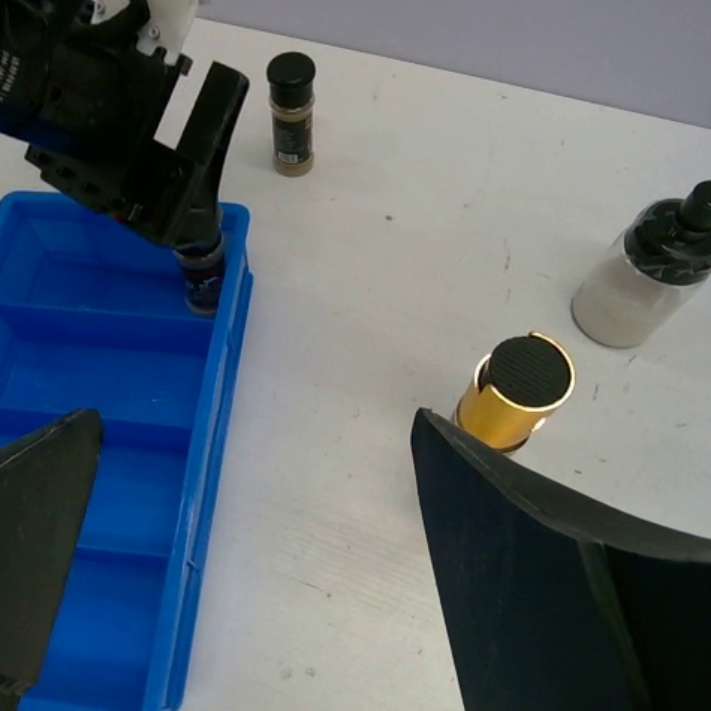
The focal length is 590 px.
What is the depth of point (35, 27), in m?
0.231
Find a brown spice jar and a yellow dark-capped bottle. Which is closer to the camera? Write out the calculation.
Brown spice jar: at (291, 113), depth: about 51.0 cm
Yellow dark-capped bottle: at (515, 389), depth: about 27.3 cm
Comparison: 27.3 < 51.0
Answer: yellow dark-capped bottle
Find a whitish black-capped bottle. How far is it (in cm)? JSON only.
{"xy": [660, 270], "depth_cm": 38.9}
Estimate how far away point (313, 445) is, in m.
0.443
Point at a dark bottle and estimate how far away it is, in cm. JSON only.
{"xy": [199, 277], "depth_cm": 44.7}
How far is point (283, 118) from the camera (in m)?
0.516
